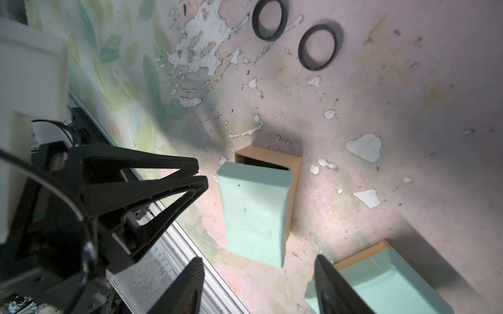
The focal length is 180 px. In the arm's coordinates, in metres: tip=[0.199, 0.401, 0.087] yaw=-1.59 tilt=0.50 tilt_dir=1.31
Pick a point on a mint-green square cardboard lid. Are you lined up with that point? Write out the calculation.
Mint-green square cardboard lid: pixel (254, 188)
Where the gripper would land: (278, 224)
Offset right in the image ≈ -0.015 m
Offset up in the image ≈ 0.025 m
Image right, in the arm's axes = (cos(yaw), sin(yaw)) = (cos(-1.59), sin(-1.59)) = (-0.019, -1.000)
Image up, in the arm's axes = (-sin(yaw), cos(yaw)) = (1.000, -0.019)
Move = offset right × image right + offset up × image up = -0.015 × (-0.019, -1.000) + 0.025 × (1.000, -0.019) = (0.025, 0.015) m
Goal = tip + move = (0.199, 0.401) + (0.025, 0.015) = (0.224, 0.416) m
Distance to move = √(0.025² + 0.015²) = 0.029 m
Lined up (within 0.02 m)? 0.029 ≥ 0.02, so no
